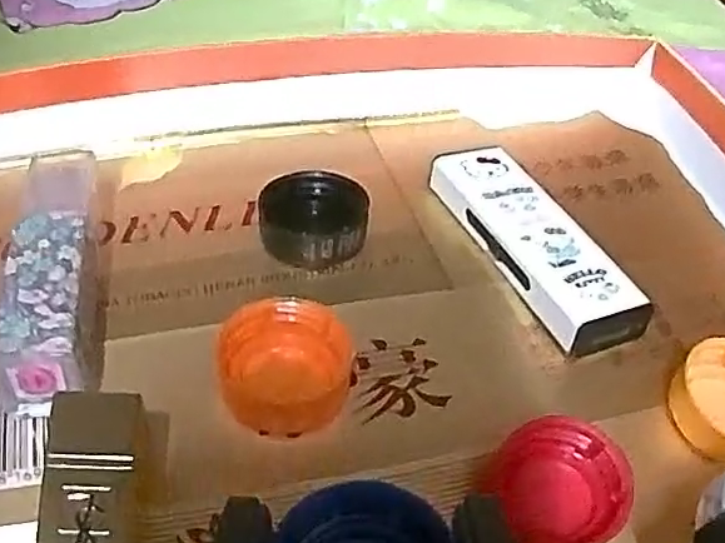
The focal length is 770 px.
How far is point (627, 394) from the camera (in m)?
0.182
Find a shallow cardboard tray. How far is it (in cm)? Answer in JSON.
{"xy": [238, 63], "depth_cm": 22.9}
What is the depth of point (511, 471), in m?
0.155
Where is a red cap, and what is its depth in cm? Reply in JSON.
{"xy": [564, 486], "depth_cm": 15.6}
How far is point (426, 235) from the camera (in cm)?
21.5
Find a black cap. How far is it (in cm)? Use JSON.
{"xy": [316, 219], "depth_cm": 20.1}
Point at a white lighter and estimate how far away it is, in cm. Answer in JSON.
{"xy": [539, 250], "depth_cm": 19.6}
